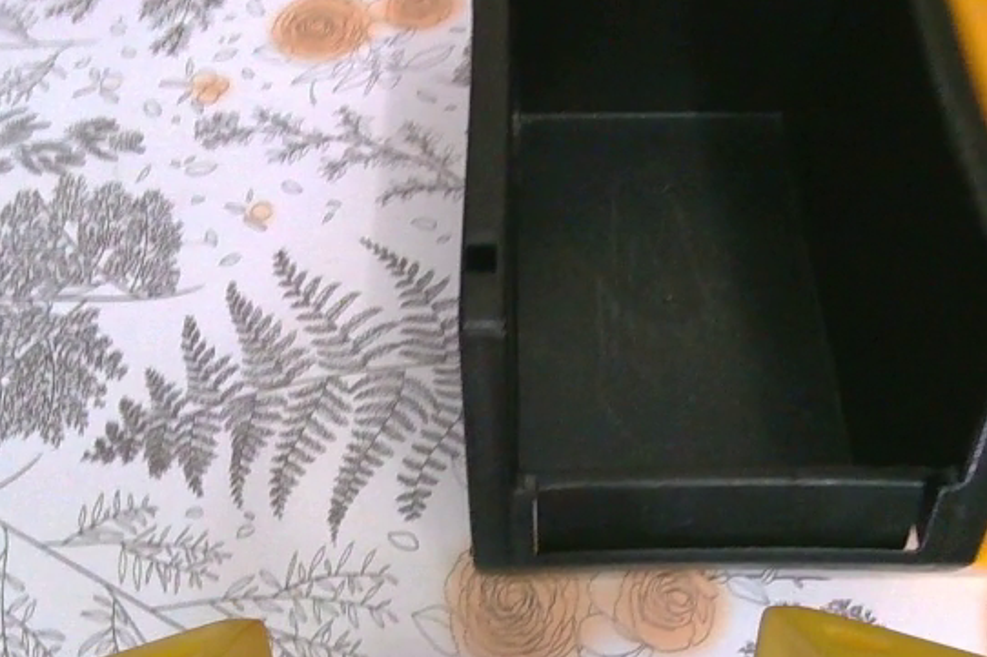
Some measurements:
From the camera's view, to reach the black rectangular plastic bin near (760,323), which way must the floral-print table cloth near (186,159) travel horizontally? Right
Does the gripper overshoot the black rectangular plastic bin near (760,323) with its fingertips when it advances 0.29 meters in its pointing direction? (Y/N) Y
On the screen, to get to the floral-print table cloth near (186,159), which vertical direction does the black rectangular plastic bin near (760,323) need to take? Up
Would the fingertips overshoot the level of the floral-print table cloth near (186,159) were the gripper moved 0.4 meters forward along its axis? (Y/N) Y
